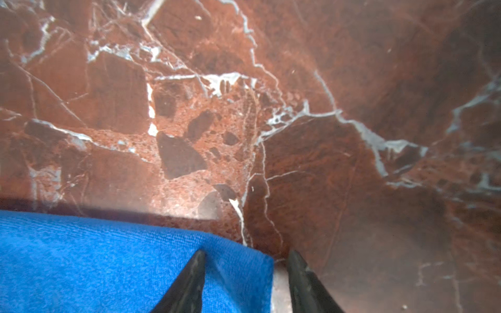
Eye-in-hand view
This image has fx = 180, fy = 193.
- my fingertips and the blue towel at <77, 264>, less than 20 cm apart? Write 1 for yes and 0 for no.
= 1
